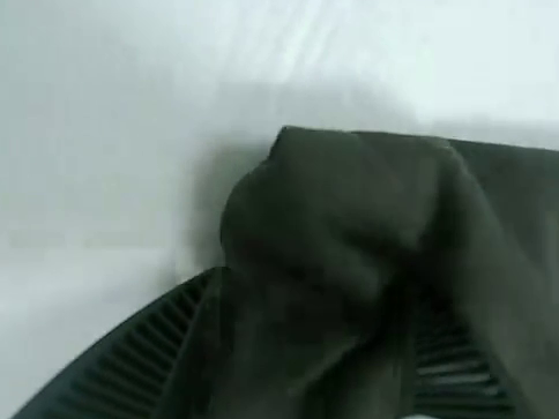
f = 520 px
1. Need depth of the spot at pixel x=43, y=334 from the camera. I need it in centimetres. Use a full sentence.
The z-distance from the camera to the spot at pixel x=43, y=334 is 12.8 cm.
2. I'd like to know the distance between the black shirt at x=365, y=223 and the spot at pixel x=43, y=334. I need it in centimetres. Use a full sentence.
The black shirt at x=365, y=223 and the spot at pixel x=43, y=334 sit about 8.4 cm from each other.
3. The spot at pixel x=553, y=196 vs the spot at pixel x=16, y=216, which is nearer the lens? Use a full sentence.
Of the two, the spot at pixel x=553, y=196 and the spot at pixel x=16, y=216, the one nearest the camera is the spot at pixel x=16, y=216.
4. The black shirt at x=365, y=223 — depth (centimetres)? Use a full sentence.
Measured from the camera, the black shirt at x=365, y=223 is 12.0 cm away.
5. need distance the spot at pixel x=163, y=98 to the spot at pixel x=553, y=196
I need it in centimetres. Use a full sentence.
A straight line from the spot at pixel x=163, y=98 to the spot at pixel x=553, y=196 would be 10.5 cm long.
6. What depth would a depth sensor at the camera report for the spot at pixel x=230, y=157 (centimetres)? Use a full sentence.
The camera is separated from the spot at pixel x=230, y=157 by 13.0 cm.
